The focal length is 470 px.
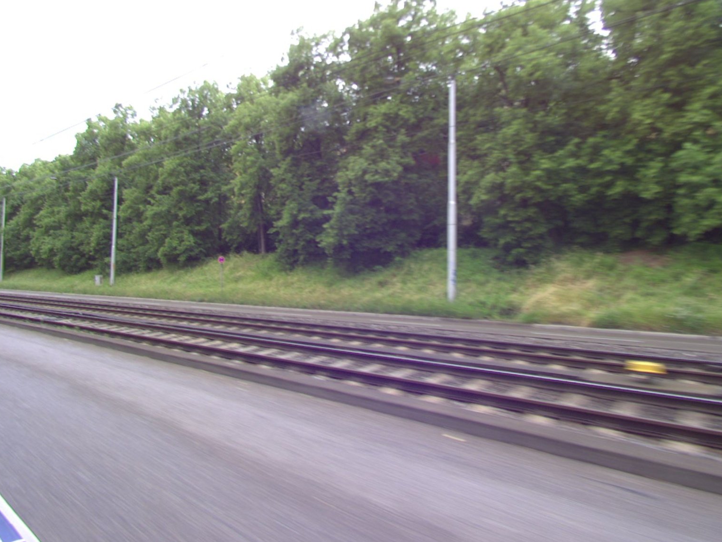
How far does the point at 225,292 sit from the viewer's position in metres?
31.0

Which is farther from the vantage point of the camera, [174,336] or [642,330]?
[642,330]

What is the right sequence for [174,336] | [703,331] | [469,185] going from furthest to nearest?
[469,185], [703,331], [174,336]

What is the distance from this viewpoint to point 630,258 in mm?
21054

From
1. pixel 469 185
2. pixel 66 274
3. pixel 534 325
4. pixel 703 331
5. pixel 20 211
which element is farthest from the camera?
pixel 20 211

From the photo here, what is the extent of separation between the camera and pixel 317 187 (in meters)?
31.0

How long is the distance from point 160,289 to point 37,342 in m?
27.0

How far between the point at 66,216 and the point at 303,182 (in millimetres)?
36206

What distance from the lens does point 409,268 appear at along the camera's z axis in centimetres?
2623

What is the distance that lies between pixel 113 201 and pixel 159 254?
1213cm

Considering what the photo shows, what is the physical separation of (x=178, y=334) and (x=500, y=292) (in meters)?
14.5

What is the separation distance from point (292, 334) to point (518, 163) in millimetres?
14903

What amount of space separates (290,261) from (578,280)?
18.3m

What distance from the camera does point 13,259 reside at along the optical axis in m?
67.6

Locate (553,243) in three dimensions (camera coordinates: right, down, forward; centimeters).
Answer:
(906, -126, 2249)

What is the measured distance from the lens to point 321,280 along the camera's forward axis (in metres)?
28.8

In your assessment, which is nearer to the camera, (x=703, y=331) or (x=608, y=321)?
(x=703, y=331)

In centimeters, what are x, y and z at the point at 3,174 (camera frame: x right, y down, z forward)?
(-5457, -1435, 7079)

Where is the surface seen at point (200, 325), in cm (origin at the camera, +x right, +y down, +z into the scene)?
(-514, 171, 1502)

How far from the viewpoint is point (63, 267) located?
5254 centimetres

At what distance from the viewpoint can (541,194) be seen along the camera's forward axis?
21.6 metres

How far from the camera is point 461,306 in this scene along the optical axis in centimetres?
2073

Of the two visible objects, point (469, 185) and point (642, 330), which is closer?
point (642, 330)
